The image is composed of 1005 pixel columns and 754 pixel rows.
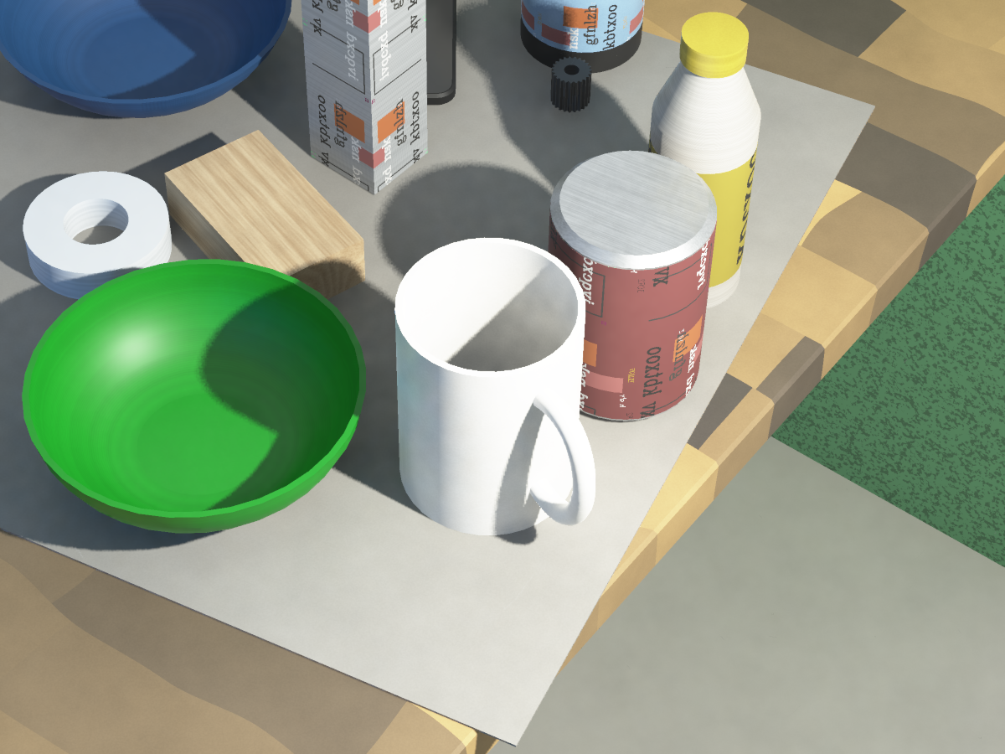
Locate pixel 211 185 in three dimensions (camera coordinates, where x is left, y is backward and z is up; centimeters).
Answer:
(14.3, -113.6, 9.4)

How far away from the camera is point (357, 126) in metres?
1.147

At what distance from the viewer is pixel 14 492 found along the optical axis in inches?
41.14

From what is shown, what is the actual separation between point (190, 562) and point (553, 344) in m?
0.188

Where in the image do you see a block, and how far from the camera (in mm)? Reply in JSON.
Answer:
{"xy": [265, 215], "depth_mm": 1123}

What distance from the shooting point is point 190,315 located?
1.087 metres

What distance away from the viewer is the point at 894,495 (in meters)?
1.957

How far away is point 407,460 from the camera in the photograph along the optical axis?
1028 millimetres

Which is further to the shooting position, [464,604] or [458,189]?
[458,189]

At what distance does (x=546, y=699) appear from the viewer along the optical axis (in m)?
1.832

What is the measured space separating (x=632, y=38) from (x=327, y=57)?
0.630 feet

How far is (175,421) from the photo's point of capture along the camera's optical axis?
106.8 centimetres

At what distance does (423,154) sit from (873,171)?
0.233 metres

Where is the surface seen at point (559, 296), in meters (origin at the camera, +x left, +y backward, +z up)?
(-0.025, -1.006, 0.035)

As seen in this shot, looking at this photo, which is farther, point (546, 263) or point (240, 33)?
point (240, 33)

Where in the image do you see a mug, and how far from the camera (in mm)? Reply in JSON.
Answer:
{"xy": [492, 421], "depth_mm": 973}

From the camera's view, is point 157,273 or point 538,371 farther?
point 157,273

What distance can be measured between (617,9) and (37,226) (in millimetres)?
323

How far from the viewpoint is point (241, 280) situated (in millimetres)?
1080
